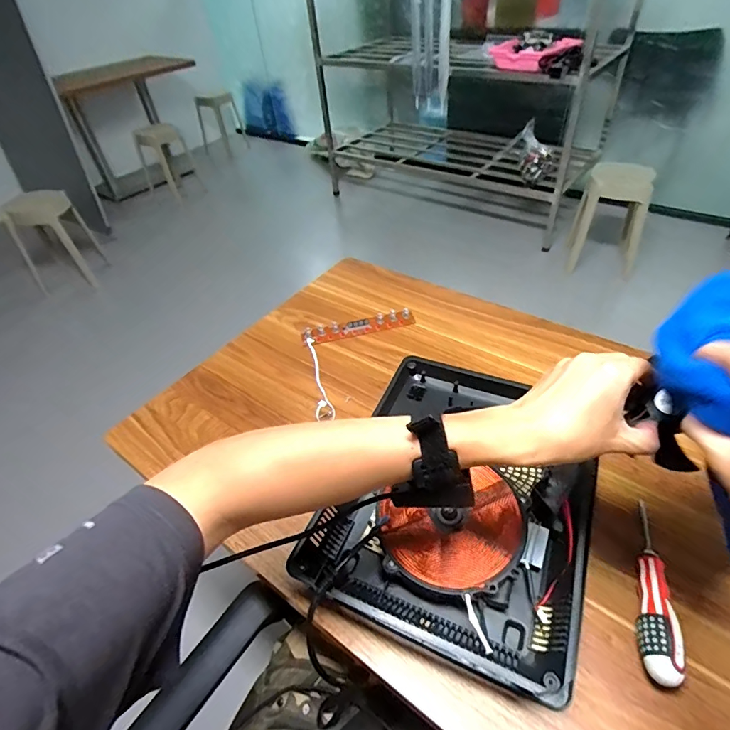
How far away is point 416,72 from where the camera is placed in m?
2.065

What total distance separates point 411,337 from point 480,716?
52.9 cm

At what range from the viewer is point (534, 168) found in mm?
2164

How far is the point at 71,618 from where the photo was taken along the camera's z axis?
23.9cm

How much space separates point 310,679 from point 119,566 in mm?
423

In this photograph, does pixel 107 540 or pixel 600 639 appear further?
pixel 600 639

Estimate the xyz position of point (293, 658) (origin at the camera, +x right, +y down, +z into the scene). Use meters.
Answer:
(-0.094, 0.389, 0.588)

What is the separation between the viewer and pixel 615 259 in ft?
7.239

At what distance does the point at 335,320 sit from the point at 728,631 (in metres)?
0.670

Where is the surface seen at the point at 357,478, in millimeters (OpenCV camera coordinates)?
(-5, 83, 322)

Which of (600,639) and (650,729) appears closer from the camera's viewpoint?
(650,729)

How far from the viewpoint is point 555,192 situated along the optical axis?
6.894ft

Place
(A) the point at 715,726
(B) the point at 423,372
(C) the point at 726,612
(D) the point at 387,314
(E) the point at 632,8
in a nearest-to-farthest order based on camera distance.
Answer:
(A) the point at 715,726 < (C) the point at 726,612 < (B) the point at 423,372 < (D) the point at 387,314 < (E) the point at 632,8

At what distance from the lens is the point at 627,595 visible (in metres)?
0.441

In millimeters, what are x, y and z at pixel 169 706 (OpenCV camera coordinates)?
(-217, 380, 502)

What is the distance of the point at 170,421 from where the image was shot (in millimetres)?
693

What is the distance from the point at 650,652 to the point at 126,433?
71.4 centimetres

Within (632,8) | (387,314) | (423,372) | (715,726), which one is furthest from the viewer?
(632,8)

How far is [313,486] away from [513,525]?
0.824 ft

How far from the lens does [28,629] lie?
22.8 centimetres

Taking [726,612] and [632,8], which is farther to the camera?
[632,8]

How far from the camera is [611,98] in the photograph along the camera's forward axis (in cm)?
217.9
